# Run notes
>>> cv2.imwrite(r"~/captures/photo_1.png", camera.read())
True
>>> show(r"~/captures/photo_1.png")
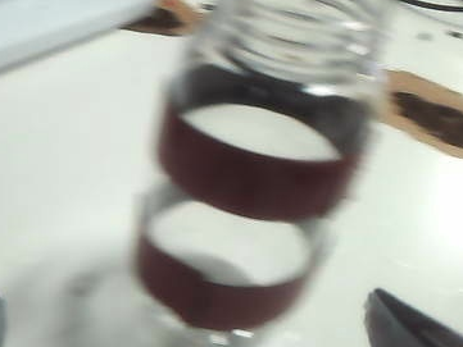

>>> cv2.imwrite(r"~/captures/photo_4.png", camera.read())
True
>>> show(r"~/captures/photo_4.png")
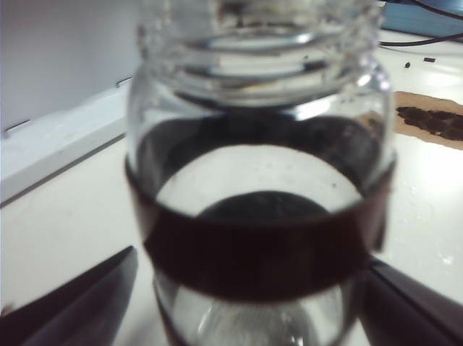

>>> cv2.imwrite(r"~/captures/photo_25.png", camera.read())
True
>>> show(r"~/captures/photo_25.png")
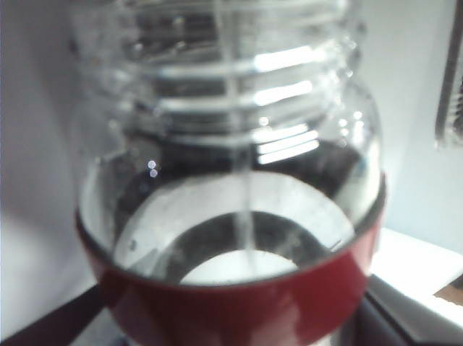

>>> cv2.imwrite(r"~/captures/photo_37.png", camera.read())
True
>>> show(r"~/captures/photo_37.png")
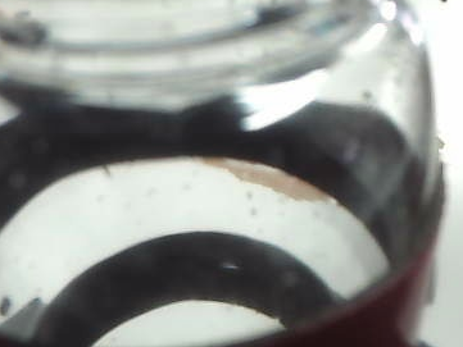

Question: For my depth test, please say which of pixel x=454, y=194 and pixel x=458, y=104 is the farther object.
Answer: pixel x=458, y=104

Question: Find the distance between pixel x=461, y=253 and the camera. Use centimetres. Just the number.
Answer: 20.9

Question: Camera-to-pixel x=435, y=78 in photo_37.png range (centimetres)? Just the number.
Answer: 29.2

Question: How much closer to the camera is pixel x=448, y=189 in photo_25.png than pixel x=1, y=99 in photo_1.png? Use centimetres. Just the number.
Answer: 10.3

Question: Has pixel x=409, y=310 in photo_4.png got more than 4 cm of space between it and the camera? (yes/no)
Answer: yes

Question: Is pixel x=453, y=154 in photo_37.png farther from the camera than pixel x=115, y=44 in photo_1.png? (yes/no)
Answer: no

